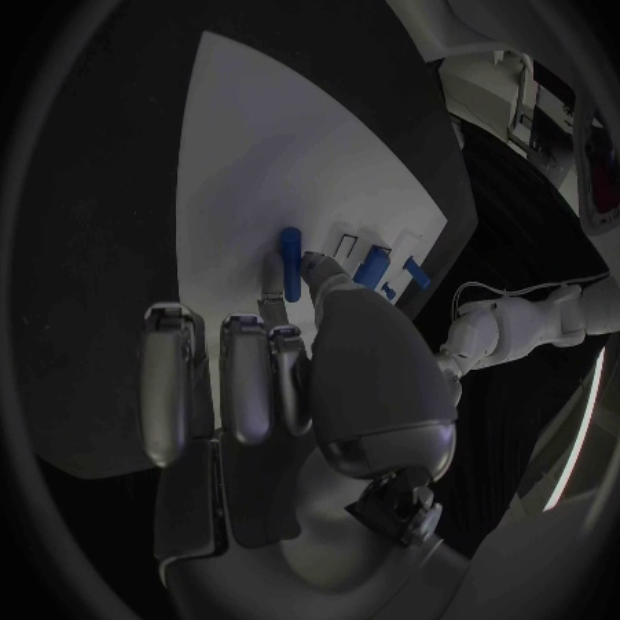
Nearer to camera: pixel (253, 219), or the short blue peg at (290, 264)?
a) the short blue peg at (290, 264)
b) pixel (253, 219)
b
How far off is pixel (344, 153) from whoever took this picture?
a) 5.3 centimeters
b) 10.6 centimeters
b
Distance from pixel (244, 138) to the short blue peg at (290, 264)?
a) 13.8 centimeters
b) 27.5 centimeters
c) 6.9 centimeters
c
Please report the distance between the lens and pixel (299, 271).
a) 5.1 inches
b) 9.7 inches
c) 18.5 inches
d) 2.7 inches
a
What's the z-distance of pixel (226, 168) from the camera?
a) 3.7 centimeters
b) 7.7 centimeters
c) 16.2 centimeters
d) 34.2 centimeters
b
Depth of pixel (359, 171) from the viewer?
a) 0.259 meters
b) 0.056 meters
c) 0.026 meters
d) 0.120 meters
d
